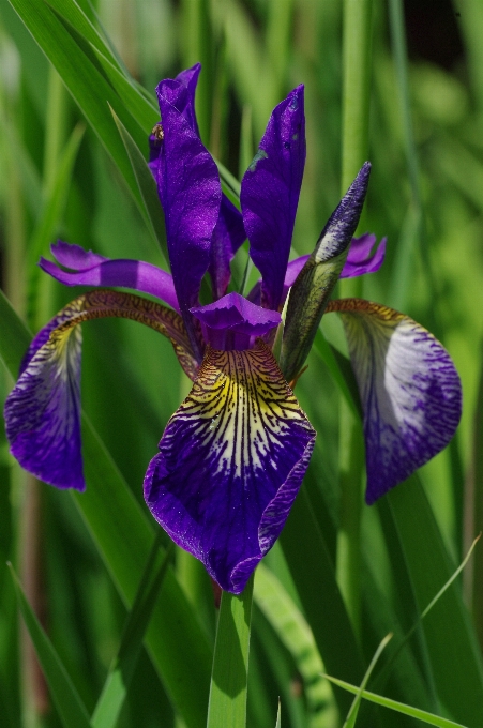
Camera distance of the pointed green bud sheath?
Approx. 8.5 inches.

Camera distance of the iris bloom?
Approx. 8.8 inches.

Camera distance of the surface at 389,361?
Approx. 10.1 inches.

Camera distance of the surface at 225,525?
Approx. 8.0 inches.

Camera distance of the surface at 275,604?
Approx. 11.3 inches.

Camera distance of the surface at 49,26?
Approx. 9.3 inches.

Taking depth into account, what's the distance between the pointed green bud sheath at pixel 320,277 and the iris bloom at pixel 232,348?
Approx. 0.9 inches.

